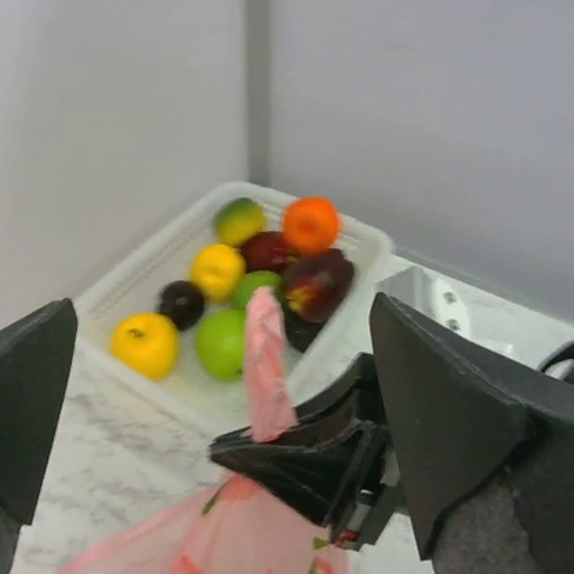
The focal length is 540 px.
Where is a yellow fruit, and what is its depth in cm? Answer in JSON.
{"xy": [144, 338], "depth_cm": 61.0}
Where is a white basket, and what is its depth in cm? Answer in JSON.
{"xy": [162, 255], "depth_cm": 70.3}
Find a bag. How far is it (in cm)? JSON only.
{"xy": [229, 529], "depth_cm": 32.2}
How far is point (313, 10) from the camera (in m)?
0.750
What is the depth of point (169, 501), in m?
0.540
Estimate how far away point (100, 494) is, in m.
0.548
